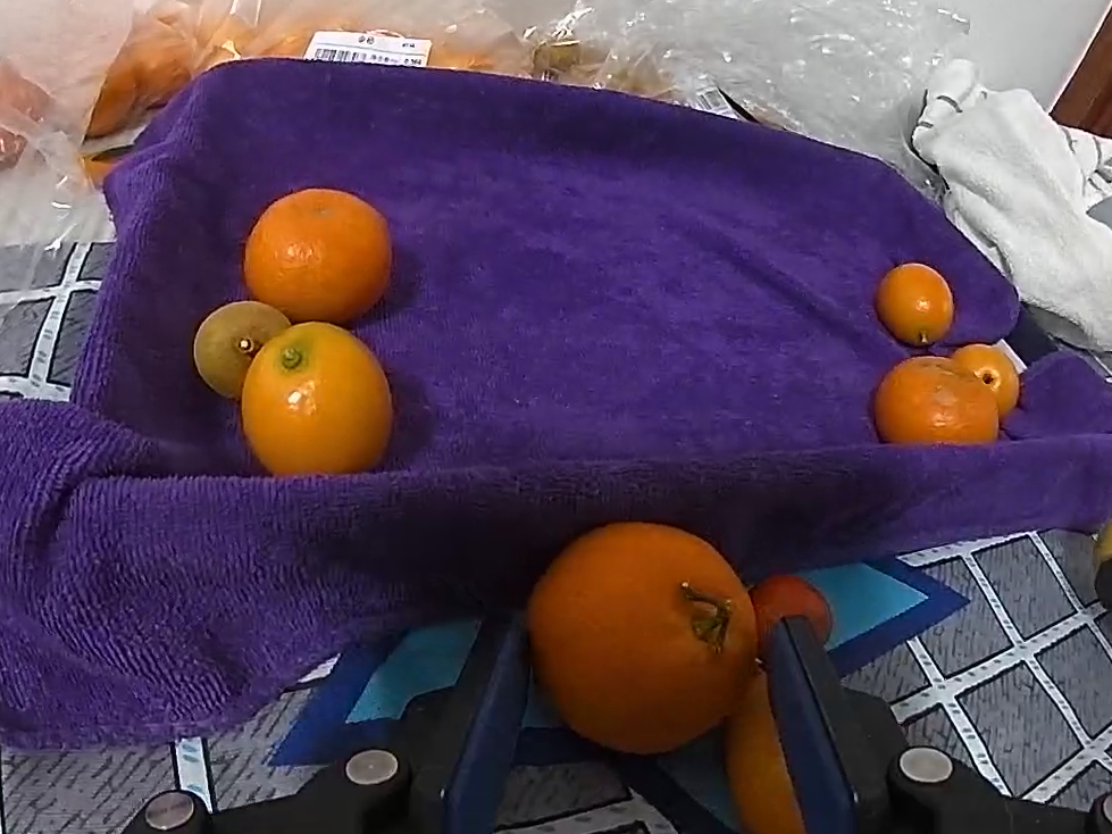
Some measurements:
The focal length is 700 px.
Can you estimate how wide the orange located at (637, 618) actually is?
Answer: 3.7 cm
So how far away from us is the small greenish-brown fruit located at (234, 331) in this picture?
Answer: 13.2 cm
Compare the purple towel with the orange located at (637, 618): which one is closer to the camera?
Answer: The orange
